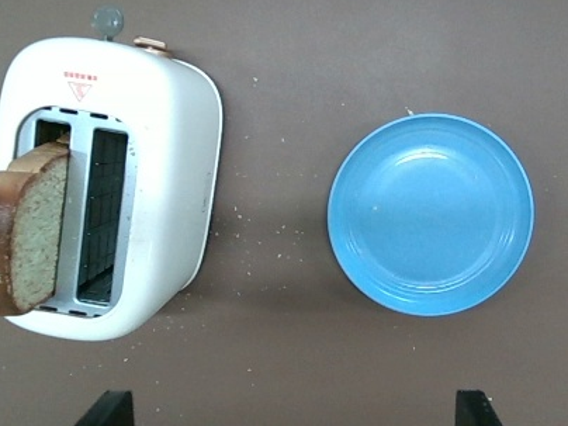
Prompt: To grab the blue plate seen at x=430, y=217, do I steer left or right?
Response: From what I can see, right.

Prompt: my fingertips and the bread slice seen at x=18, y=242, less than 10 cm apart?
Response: No

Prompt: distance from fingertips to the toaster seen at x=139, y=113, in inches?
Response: Roughly 10.8 in.

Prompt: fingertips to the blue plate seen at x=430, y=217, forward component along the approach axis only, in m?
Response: The blue plate seen at x=430, y=217: 0.381 m.

